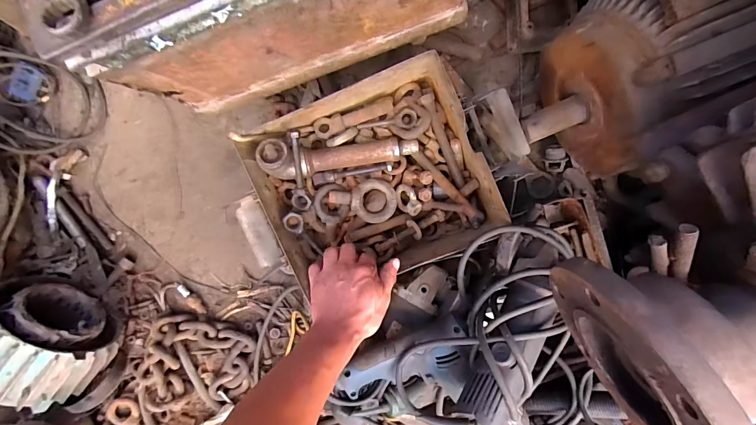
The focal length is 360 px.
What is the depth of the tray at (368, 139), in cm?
53.5
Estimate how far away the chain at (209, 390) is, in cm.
64.9
